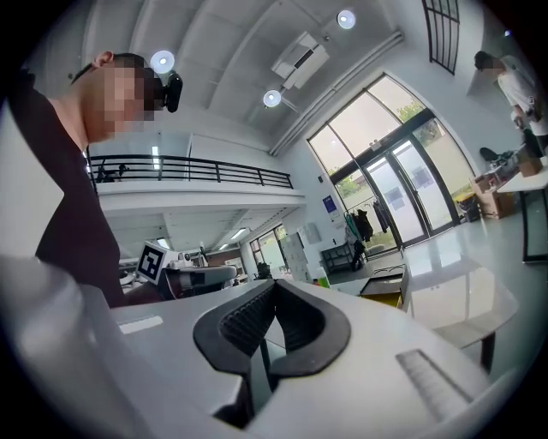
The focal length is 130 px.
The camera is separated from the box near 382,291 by 0.44 meters.
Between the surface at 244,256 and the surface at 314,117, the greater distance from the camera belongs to the surface at 244,256.
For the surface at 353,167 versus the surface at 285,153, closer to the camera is the surface at 353,167.
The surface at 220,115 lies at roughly 3.86 meters from the camera.
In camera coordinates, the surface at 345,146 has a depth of 3.45 meters.
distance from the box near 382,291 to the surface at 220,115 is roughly 5.89 meters
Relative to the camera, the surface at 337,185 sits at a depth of 3.82 meters.
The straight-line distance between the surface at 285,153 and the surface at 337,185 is 2.46 meters.
